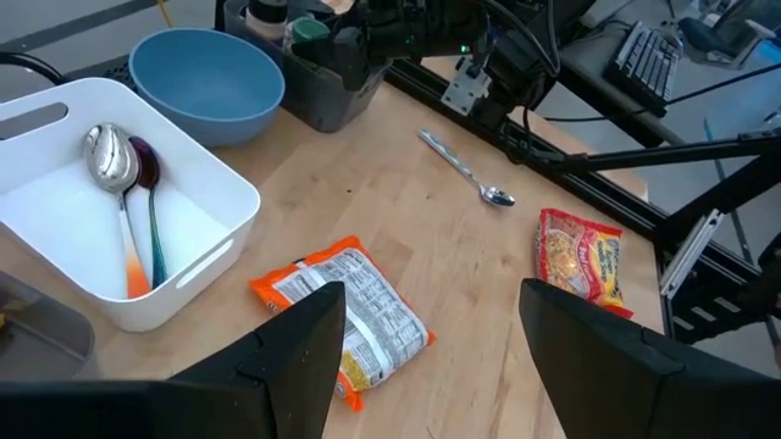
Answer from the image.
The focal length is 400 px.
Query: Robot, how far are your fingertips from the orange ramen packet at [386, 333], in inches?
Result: 10.0 in
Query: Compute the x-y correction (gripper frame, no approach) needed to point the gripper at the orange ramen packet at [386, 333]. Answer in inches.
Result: 0.7 in left; 6.2 in down
